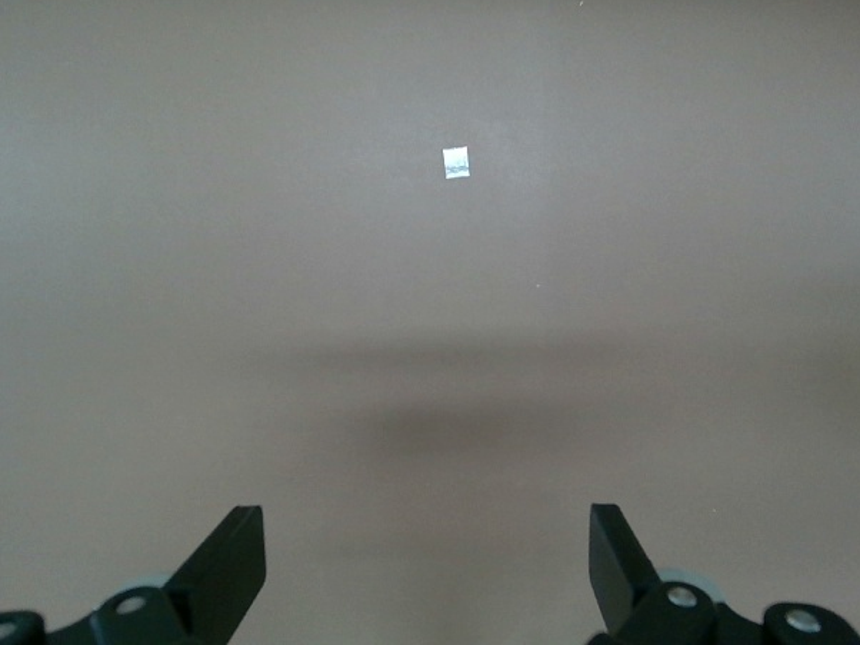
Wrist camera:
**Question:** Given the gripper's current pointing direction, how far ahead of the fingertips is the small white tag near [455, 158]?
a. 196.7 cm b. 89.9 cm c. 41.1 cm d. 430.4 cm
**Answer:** c

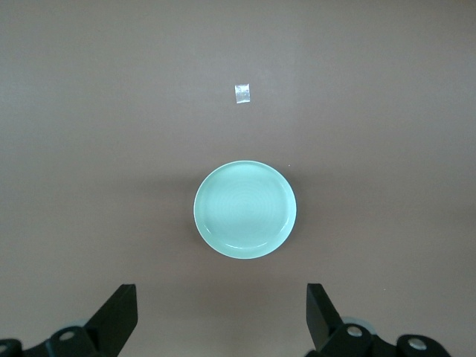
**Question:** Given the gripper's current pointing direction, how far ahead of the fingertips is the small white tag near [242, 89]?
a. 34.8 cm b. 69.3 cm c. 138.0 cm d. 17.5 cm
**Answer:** a

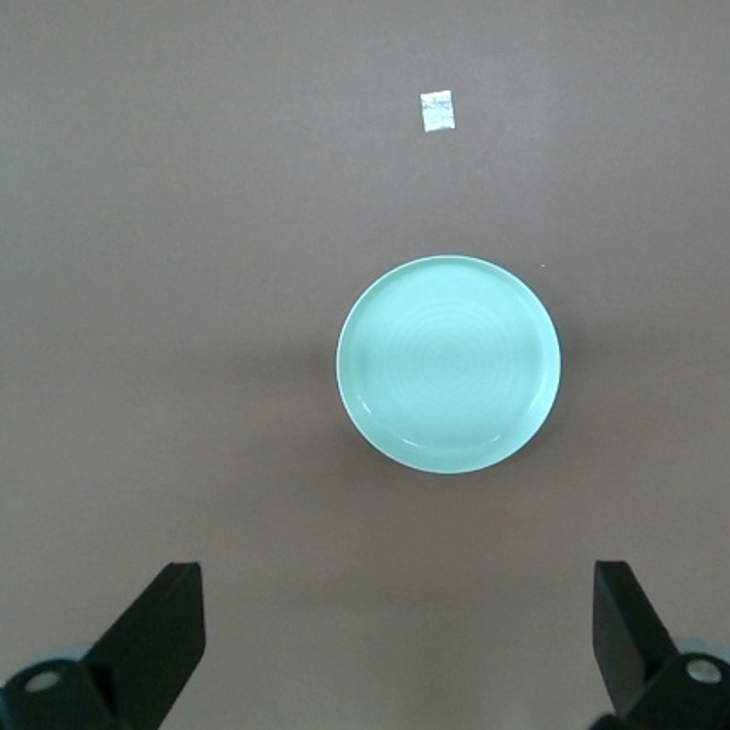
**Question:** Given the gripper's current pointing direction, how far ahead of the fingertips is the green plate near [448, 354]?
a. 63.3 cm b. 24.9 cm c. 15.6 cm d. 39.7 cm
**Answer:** d

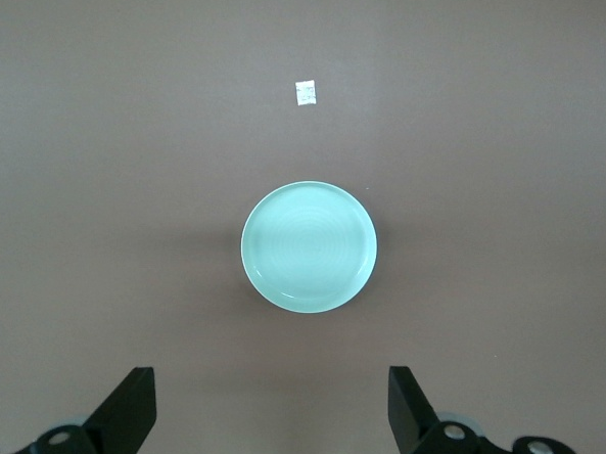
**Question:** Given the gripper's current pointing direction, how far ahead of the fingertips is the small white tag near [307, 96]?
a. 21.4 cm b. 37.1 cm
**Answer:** b

